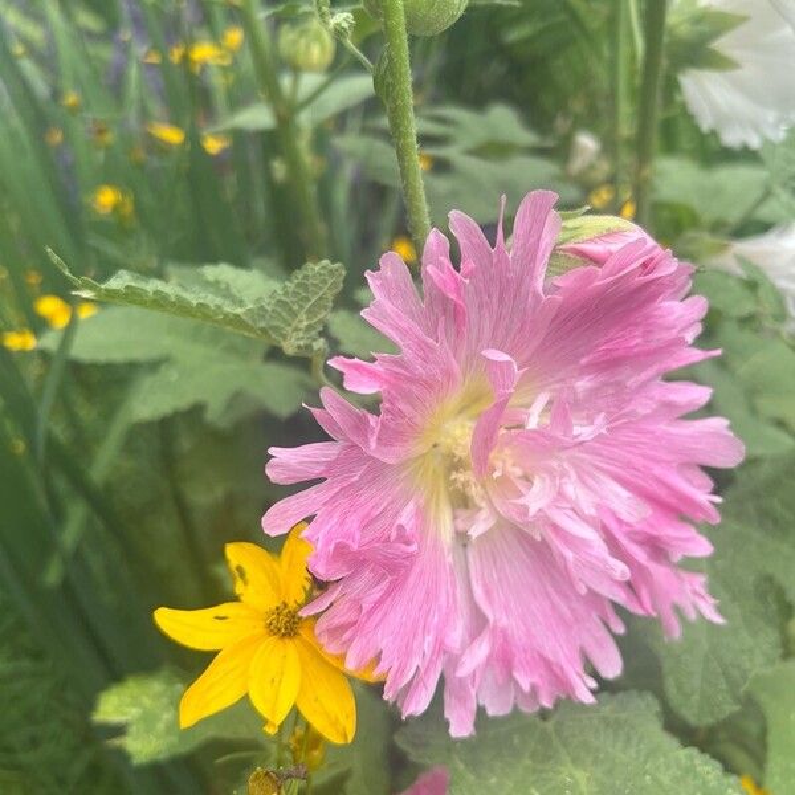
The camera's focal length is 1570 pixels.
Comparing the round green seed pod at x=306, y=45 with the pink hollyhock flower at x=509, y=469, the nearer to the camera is the pink hollyhock flower.
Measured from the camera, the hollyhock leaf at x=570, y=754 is 37 centimetres away.
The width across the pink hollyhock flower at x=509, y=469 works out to 9 centimetres.
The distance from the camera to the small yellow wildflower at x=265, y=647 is 34 centimetres.
